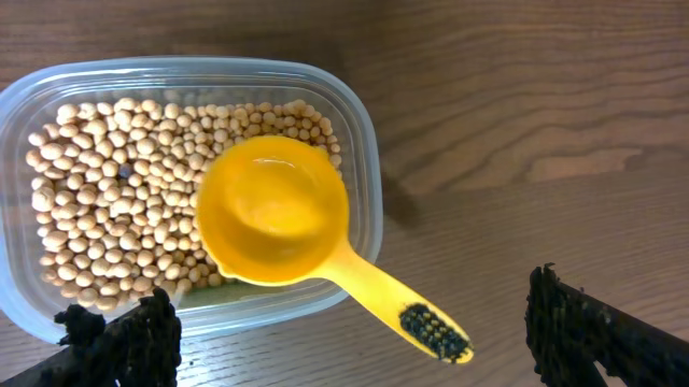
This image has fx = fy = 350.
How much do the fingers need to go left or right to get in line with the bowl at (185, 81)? left 2.7 inches
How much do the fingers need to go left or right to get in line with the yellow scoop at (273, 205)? left 1.2 inches
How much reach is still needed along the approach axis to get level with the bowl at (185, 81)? 3.4 inches
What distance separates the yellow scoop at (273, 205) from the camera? 6.2 inches
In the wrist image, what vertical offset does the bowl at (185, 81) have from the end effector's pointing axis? up 2.0 inches
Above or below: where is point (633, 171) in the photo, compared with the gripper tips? above
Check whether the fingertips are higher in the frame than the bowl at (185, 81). no
